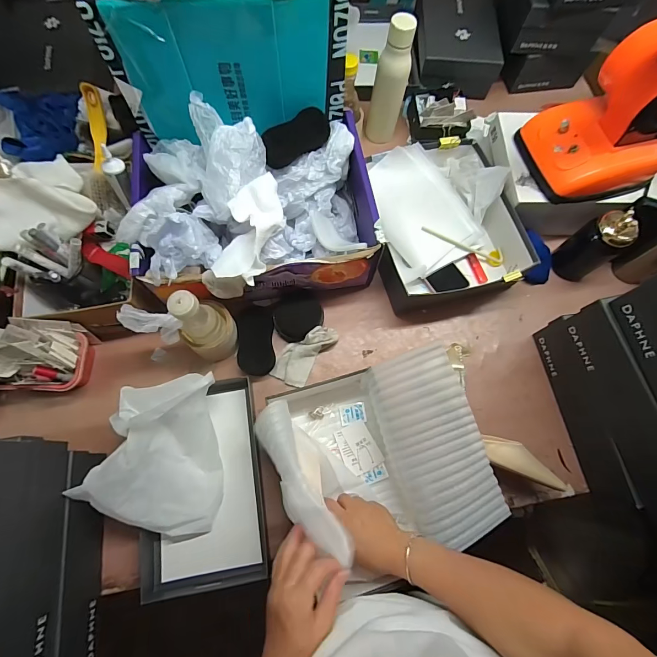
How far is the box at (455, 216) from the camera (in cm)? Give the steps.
Opposite edges: (418, 143), (458, 299)
Real span ≈ 31.5 cm
Apparent span = √((458 - 418)² + (299 - 143)²) = 161 px
Focal length ≈ 360 px
Distance from the camera = focal length × real span / apparent span = 360 × 31.5 / 161 = 70.4 cm
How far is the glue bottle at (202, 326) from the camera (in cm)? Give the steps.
Opposite edges: (172, 293), (233, 353)
Real span ≈ 14.0 cm
Apparent span = √((233 - 172)² + (353 - 293)²) = 86 px
Distance from the camera = focal length × real span / apparent span = 360 × 14.0 / 86 = 58.6 cm
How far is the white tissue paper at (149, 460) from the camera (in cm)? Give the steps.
Opposite edges: (182, 376), (182, 538)
Real span ≈ 25.1 cm
Apparent span = 538 - 376 = 162 px
Distance from the camera = focal length × real span / apparent span = 360 × 25.1 / 162 = 55.8 cm
